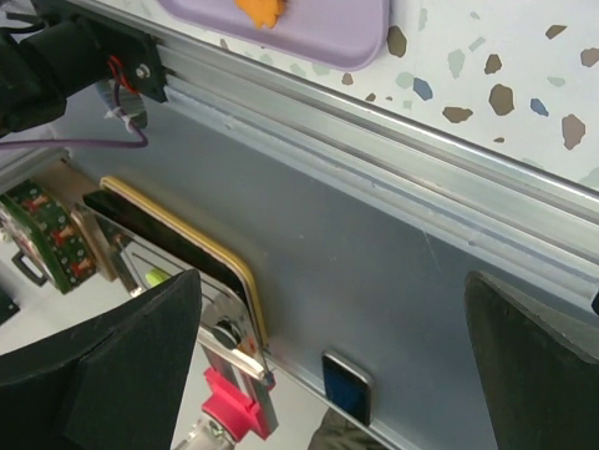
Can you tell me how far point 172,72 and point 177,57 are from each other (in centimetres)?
2.8

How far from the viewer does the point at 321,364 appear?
66.1cm

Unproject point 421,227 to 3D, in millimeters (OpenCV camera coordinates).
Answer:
(92, 2, 365)

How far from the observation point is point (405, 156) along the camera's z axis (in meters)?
0.333

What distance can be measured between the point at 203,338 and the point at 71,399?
2.500ft

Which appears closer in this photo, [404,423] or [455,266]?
[455,266]

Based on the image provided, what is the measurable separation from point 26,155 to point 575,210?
79.1cm

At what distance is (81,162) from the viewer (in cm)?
79.7

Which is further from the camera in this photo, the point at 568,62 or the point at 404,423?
the point at 404,423

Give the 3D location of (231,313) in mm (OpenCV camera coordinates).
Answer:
(-94, 123, 691)

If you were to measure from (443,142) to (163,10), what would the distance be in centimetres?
24.5

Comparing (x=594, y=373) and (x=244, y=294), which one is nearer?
(x=594, y=373)

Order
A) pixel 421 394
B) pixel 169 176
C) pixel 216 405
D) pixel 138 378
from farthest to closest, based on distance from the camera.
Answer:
pixel 216 405, pixel 169 176, pixel 421 394, pixel 138 378

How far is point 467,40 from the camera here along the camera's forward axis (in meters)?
0.253

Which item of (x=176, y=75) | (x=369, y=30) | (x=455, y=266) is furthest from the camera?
(x=176, y=75)

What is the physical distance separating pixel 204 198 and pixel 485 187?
14.49 inches

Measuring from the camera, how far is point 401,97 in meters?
0.306

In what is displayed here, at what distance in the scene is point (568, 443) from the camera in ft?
0.263

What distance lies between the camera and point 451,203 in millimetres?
331

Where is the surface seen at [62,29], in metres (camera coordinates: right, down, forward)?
(-0.226, -0.187, 0.481)

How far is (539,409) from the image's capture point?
0.092 metres

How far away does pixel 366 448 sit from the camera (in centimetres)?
87.0
